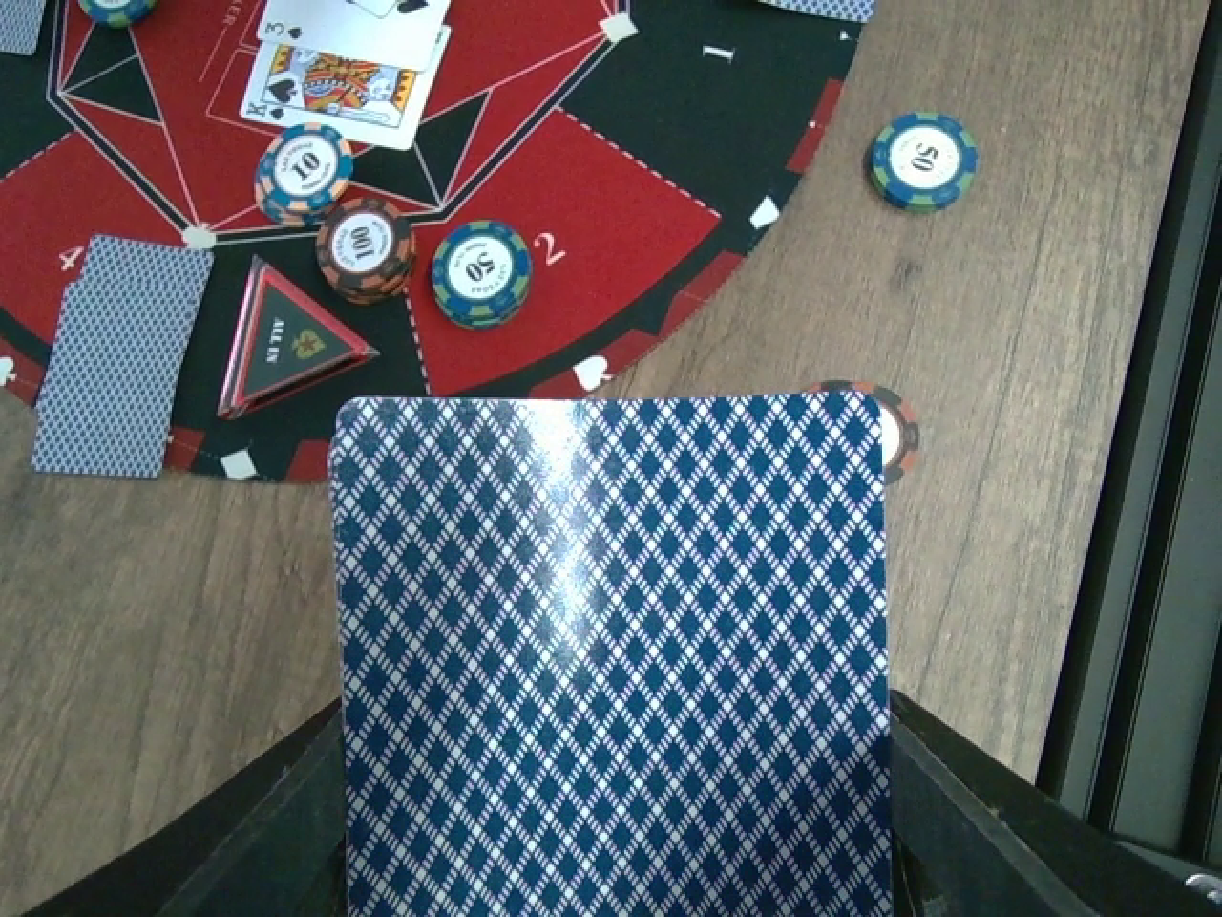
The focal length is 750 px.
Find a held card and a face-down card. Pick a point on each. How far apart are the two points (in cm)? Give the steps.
Held card: at (611, 652), depth ≈ 7.9 cm
Face-down card: at (126, 354), depth ≈ 32.1 cm
Gap in the image plane ≈ 22.3 cm
Depth gap = 32.1 - 7.9 = 24.2 cm
Total distance = sqrt(gap in the image plane^2 + depth gap^2) = sqrt(22.3^2 + 24.2^2) = 32.9 cm
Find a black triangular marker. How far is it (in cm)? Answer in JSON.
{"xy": [296, 341], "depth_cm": 30.8}
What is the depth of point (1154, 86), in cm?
29.4
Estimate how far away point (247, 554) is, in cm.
30.5
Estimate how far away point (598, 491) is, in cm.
7.9
